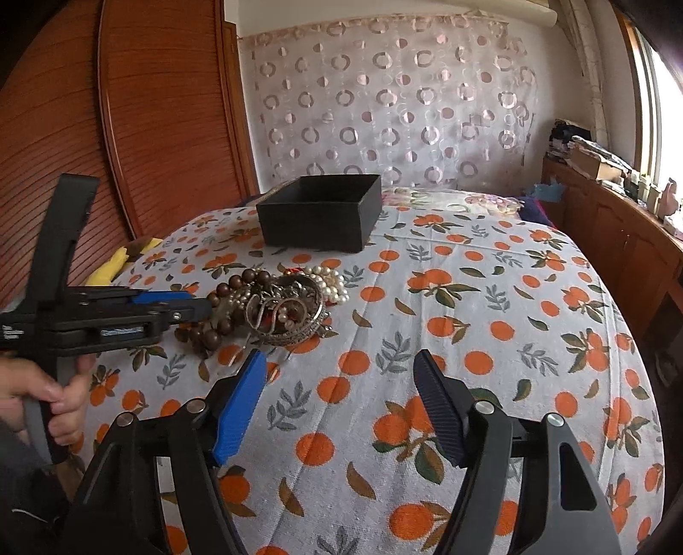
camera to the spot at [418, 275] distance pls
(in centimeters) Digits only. 24.5
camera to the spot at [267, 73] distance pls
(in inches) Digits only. 63.0
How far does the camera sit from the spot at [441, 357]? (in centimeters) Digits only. 16.8
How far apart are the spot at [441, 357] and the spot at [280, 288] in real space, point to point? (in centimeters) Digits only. 13.2
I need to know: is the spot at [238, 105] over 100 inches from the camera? no
